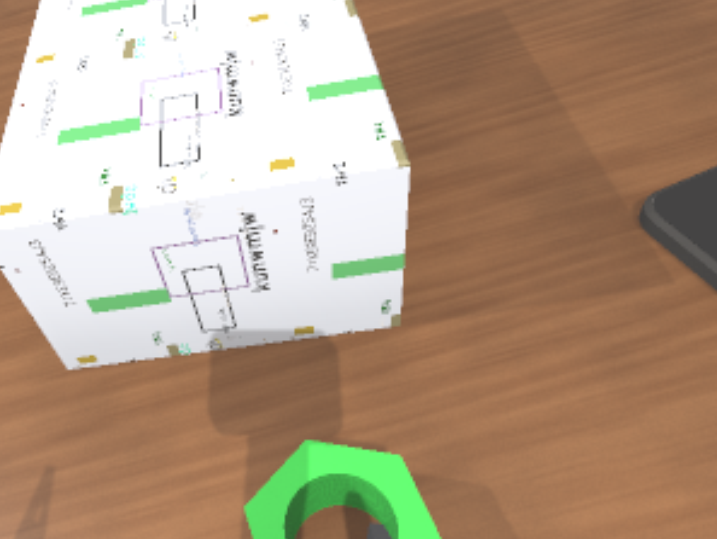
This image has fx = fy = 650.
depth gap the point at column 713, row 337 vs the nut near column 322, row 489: 4.4cm
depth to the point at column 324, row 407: 18.7cm
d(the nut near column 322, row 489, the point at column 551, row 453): 6.1cm
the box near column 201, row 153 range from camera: 15.9cm
